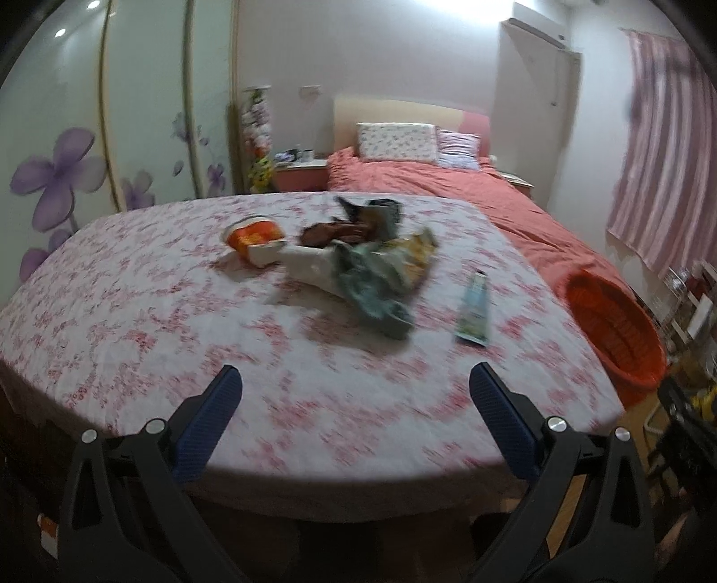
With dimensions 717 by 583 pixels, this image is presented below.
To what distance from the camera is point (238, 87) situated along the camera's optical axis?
5.734 feet

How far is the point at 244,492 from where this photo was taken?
0.16 m

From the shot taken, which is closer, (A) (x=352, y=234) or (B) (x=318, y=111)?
(A) (x=352, y=234)

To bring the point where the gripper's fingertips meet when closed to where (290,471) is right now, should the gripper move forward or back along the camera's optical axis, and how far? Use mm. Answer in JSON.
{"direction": "forward", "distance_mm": 25}

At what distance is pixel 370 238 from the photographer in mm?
361

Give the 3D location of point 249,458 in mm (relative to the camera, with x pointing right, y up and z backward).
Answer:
(-77, -117, -159)

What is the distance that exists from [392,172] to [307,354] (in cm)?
180.2

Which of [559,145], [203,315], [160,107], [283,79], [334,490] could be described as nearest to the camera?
[334,490]

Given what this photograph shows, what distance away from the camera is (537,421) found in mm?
68

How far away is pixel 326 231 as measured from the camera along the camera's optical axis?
1.094 feet

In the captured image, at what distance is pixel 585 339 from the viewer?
26.0 cm

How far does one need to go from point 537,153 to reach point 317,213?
3090 millimetres

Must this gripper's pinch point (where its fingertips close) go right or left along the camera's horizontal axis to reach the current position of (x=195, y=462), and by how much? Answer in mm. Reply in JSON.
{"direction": "left", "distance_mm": 52}

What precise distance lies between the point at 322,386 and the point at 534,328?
0.25 m

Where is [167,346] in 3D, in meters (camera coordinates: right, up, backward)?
(-0.195, -0.055, -0.229)

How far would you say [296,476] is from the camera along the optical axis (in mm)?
154

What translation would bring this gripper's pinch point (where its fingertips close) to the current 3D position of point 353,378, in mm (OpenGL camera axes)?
(-4, -37, -94)

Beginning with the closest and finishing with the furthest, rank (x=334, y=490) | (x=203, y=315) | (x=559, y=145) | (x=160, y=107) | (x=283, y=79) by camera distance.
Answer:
(x=334, y=490)
(x=203, y=315)
(x=160, y=107)
(x=283, y=79)
(x=559, y=145)

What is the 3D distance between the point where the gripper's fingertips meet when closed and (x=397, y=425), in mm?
94

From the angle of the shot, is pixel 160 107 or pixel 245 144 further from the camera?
pixel 245 144

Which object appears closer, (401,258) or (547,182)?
(401,258)

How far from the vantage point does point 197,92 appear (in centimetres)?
119.0

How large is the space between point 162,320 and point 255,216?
0.685ft

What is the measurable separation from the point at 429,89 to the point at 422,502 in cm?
274.6

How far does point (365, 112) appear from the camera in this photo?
6.520 ft

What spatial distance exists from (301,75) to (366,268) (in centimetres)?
243.2

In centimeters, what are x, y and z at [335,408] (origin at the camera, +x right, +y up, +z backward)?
(-1.7, -8.9, -19.9)
